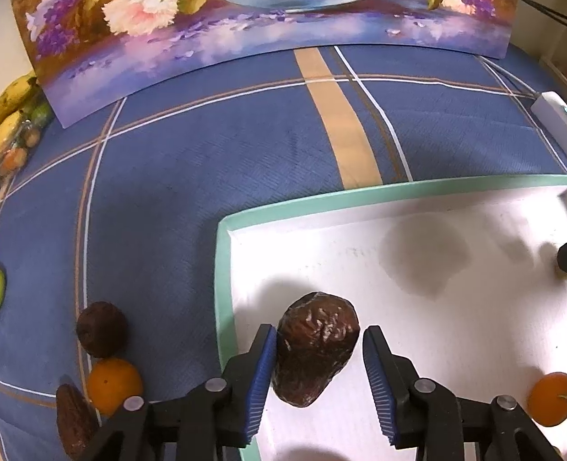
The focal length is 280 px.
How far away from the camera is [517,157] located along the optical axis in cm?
17.5

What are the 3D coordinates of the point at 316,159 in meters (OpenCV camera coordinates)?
(0.021, -0.046, 0.178)

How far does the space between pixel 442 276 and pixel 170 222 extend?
17.3 centimetres

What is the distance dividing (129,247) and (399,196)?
6.83 inches

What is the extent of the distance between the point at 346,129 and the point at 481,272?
0.436 feet

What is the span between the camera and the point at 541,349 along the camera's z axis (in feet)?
0.367

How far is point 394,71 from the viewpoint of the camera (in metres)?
0.226

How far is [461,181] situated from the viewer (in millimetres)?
140

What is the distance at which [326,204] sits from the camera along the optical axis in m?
0.144

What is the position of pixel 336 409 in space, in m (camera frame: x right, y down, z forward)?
(0.025, 0.091, 0.119)

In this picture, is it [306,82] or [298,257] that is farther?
[306,82]

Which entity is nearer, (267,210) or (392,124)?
(267,210)

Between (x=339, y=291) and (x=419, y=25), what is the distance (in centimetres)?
30.7

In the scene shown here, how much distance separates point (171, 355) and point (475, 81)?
0.372 m

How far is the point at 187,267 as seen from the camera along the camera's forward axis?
161 mm

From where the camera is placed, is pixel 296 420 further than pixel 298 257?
No

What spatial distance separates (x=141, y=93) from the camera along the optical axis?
25.2cm

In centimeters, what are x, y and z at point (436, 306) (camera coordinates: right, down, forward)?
(8.5, 4.1, 13.6)

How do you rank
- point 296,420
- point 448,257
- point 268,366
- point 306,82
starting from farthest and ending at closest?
1. point 306,82
2. point 448,257
3. point 296,420
4. point 268,366

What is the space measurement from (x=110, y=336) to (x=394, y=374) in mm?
139

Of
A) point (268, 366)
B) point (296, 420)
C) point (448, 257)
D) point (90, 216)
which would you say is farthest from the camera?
point (90, 216)

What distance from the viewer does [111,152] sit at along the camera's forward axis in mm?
213

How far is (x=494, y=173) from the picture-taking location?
0.166 m
